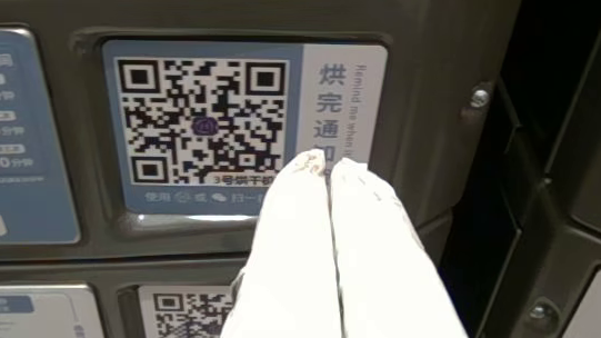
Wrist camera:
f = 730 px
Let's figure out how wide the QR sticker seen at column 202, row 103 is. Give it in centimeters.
6.0
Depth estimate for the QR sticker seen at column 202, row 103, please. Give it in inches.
10.5
